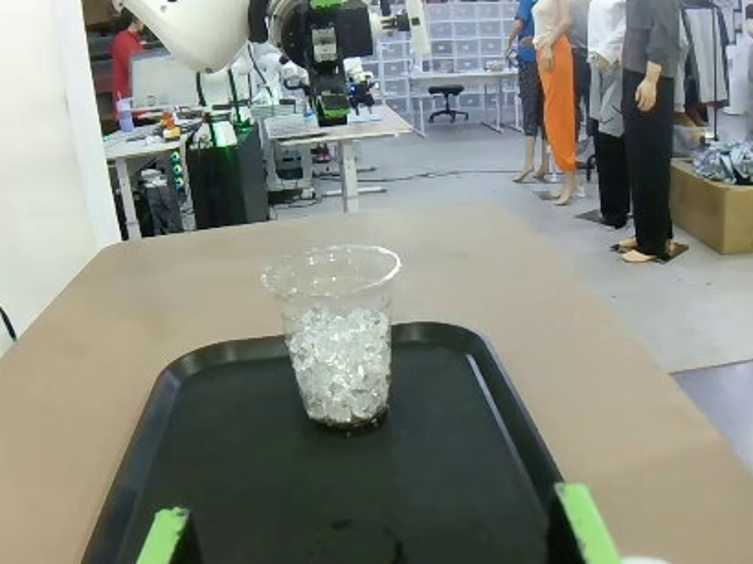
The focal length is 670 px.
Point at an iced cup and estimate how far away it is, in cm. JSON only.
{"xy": [351, 327], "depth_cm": 38.6}
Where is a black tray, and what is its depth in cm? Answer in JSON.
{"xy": [294, 500], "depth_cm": 36.1}
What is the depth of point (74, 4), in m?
1.80
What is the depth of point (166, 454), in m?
0.42
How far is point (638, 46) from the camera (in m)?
2.79
